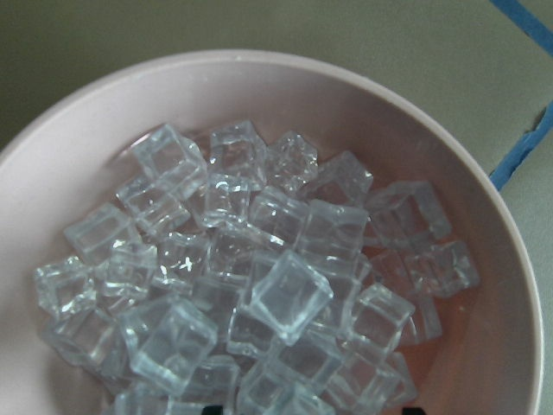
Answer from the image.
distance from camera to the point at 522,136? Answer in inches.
Around 9.0 inches.

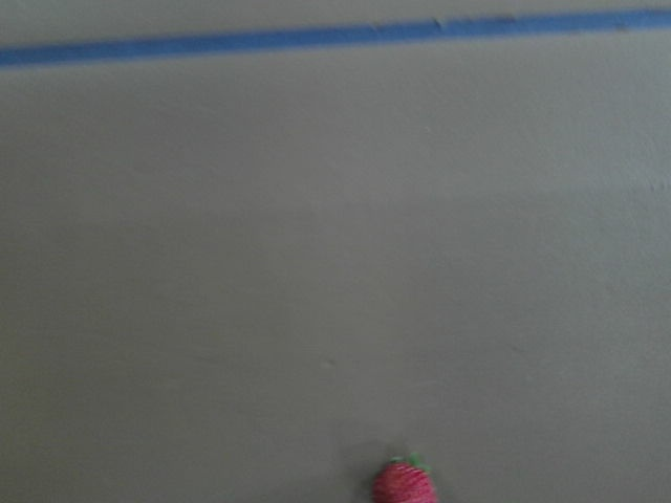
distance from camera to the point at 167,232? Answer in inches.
Around 9.3 inches.

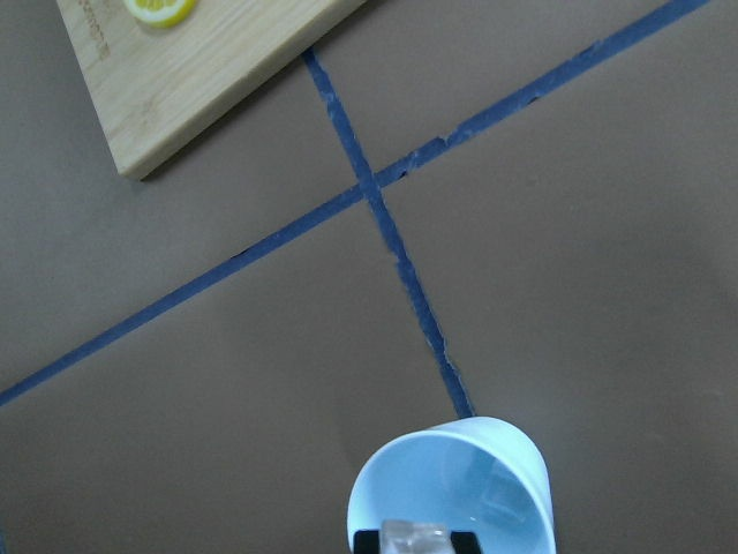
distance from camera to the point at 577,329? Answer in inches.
Around 10.1 inches.

